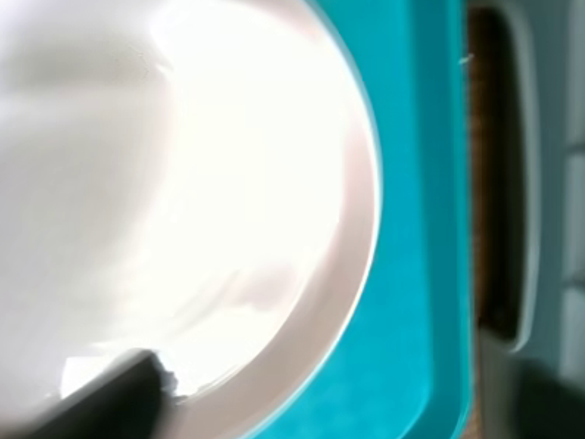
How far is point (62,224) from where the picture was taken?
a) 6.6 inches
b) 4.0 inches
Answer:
a) 6.6 inches
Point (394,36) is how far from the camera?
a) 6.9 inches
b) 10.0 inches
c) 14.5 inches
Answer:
a) 6.9 inches
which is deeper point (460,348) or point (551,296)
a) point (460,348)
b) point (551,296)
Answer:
a) point (460,348)
